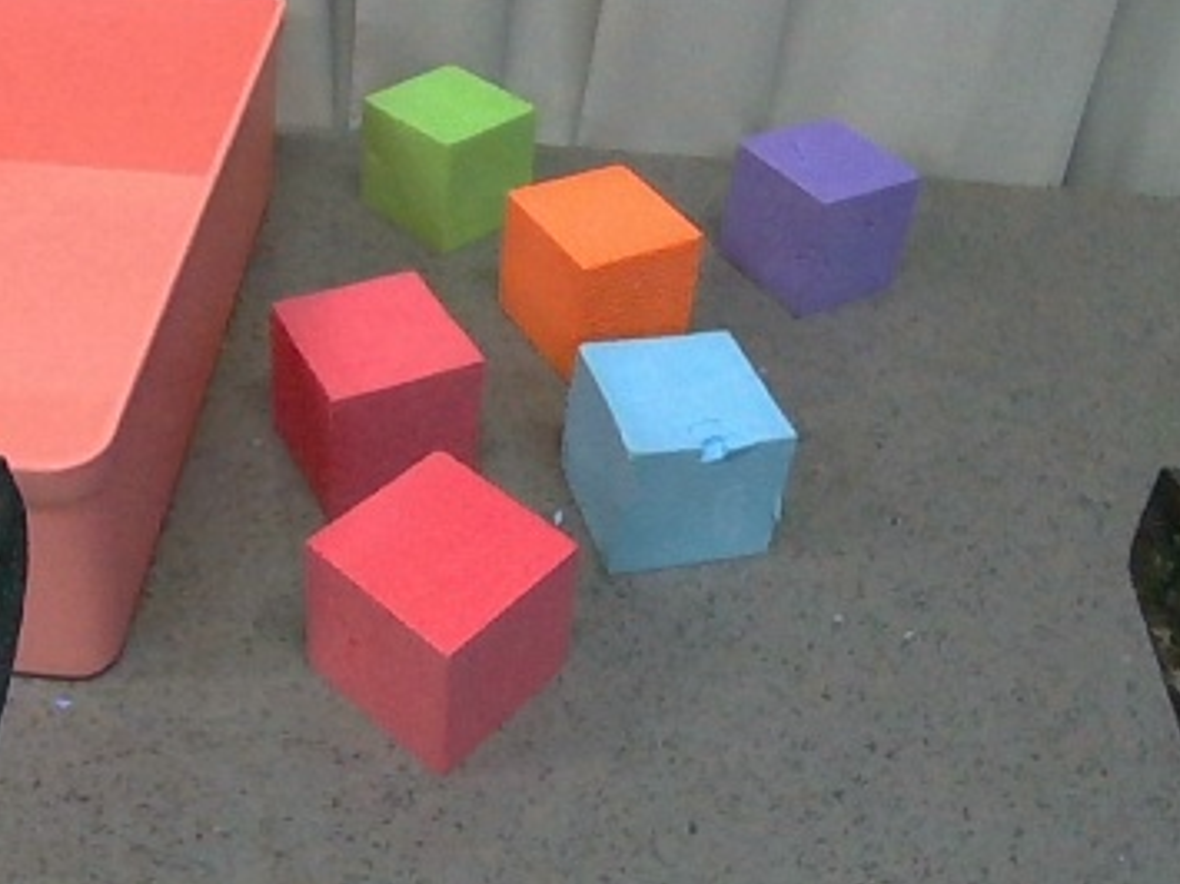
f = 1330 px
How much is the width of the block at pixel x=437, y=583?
7.9 centimeters
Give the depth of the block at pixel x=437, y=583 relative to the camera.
38.1 centimeters
